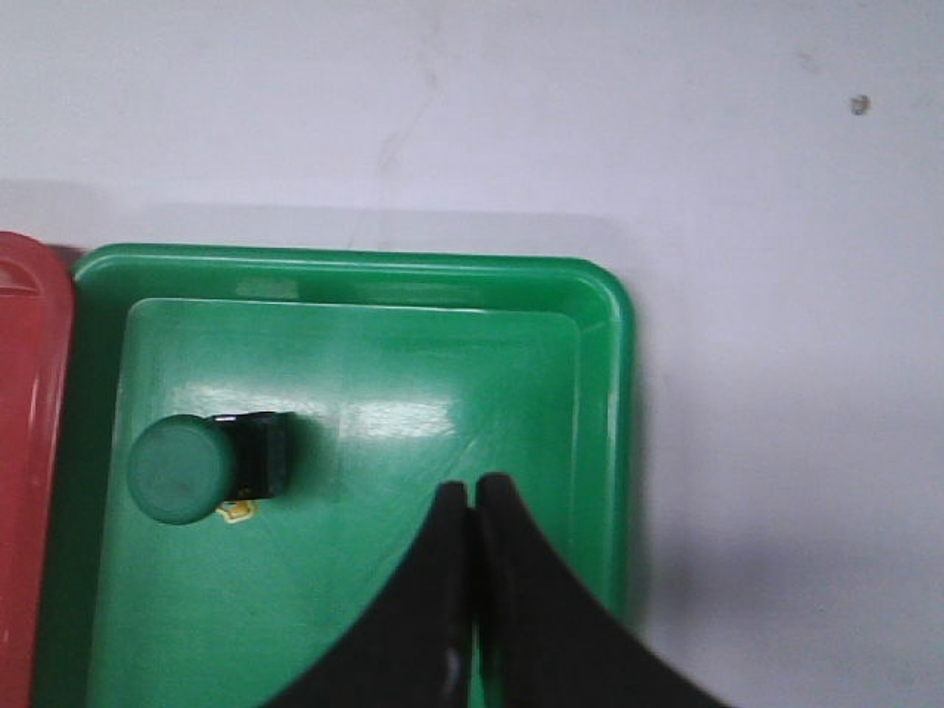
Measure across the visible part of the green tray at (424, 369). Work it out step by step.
Physical span ~ 24.1 cm
Opposite edges: (57, 475), (626, 493)
Span in pixels = sqrt((626 - 57)**2 + (493 - 475)**2) = 569 px
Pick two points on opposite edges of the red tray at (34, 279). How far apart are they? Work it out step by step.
Physical span ~ 15.7 cm
Opposite edges: (36, 242), (36, 621)
Span in pixels = 621 - 242 = 379 px
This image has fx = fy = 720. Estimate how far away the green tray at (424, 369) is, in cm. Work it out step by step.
Depth = focal length * physical span / span in pixels = 720 * 24.1 / 569 = 30.5 cm
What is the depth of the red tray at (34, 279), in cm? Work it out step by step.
Depth = focal length * physical span / span in pixels = 720 * 15.7 / 379 = 29.8 cm
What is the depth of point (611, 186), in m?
0.337
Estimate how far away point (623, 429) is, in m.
0.301
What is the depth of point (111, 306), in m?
0.331
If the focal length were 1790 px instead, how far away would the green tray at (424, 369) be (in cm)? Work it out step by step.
Depth = focal length * physical span / span in pixels = 1790 * 24.1 / 569 = 75.8 cm
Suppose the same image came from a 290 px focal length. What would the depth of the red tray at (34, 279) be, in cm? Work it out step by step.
Depth = focal length * physical span / span in pixels = 290 * 15.7 / 379 = 12.0 cm
